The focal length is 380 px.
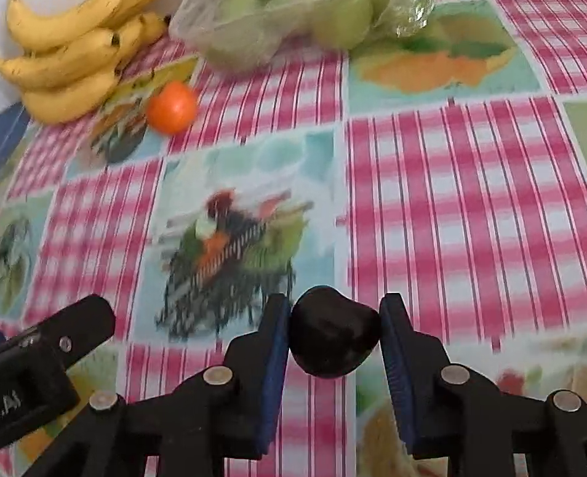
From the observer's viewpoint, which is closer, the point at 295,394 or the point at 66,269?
the point at 295,394

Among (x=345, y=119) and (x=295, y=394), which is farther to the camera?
(x=345, y=119)

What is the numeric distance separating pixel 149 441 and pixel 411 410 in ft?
0.191

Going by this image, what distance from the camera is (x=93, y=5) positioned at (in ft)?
0.883

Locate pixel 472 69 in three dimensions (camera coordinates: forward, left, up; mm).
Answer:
(190, -106, 100)

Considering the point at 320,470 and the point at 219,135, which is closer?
the point at 320,470

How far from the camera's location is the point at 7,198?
12.89 inches

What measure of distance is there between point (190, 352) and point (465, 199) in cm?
15.2

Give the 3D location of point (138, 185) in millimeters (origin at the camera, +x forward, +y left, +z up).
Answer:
(244, 108, 35)

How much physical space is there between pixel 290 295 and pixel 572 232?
0.134 metres

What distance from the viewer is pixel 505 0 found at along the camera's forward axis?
212mm

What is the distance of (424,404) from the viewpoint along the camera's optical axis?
2.88 inches

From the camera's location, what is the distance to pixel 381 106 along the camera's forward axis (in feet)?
0.657

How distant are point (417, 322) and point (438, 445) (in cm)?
8.5

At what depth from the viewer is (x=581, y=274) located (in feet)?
0.419

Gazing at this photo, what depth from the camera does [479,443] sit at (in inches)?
2.24

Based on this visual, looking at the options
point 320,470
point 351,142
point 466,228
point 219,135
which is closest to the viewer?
point 320,470

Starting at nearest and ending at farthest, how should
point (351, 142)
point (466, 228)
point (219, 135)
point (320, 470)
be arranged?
point (320, 470), point (466, 228), point (351, 142), point (219, 135)

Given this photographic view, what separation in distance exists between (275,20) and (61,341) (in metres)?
0.207

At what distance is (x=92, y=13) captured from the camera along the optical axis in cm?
27.1

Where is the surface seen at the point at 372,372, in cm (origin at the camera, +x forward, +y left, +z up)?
(14.6, -3.1, -5.5)

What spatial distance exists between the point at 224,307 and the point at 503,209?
0.141 meters

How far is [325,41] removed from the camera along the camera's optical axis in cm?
22.3
